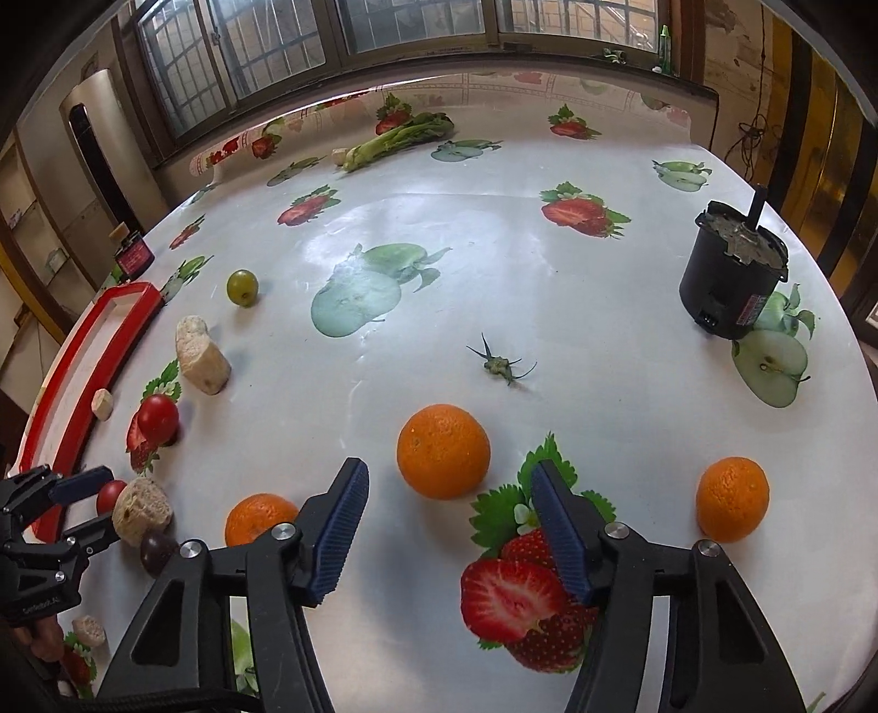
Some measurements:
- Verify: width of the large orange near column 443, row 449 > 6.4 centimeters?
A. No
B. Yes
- A
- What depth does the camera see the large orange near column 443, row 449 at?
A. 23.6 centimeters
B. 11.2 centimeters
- B
